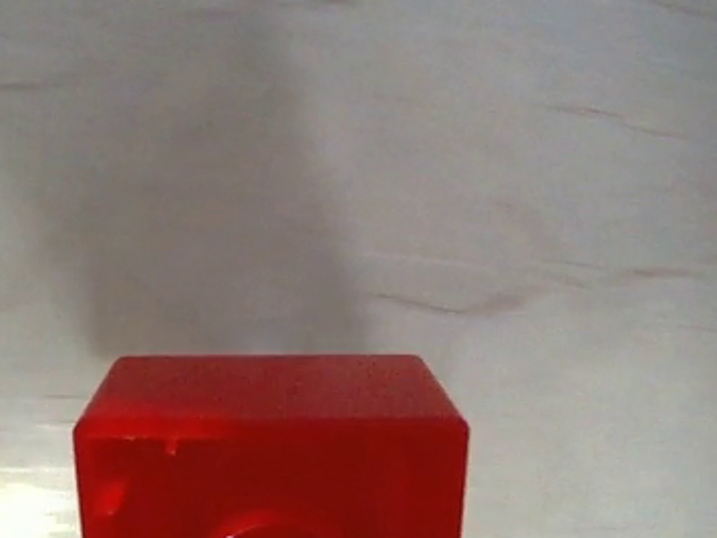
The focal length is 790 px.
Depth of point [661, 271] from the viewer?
13.7 centimeters
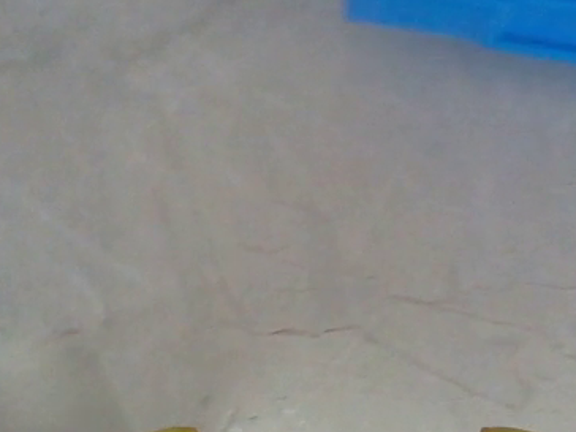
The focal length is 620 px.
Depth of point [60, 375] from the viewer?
21.0 centimeters
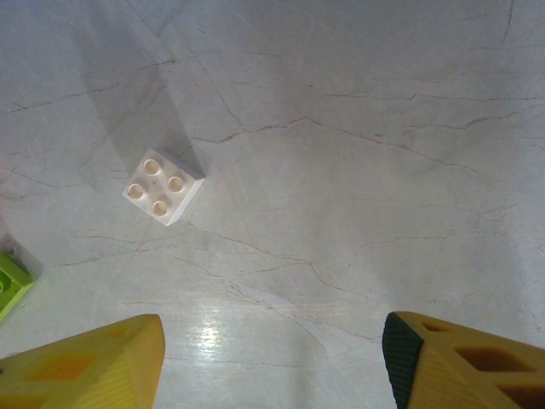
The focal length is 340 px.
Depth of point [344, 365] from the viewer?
21.2 centimeters
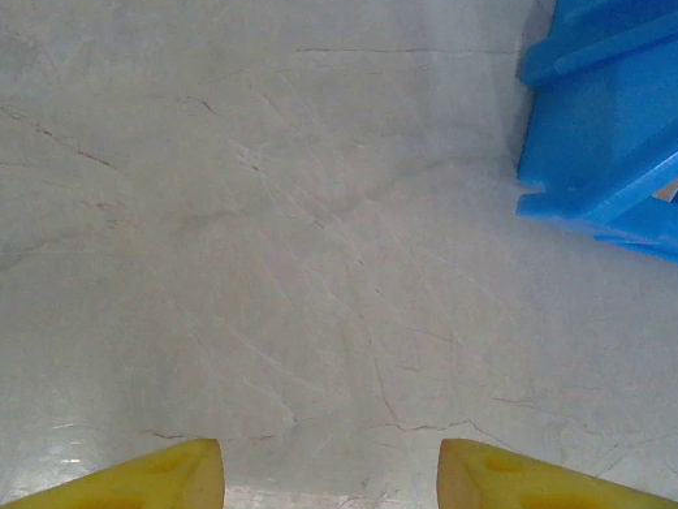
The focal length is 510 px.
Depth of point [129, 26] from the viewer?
17.5 centimeters
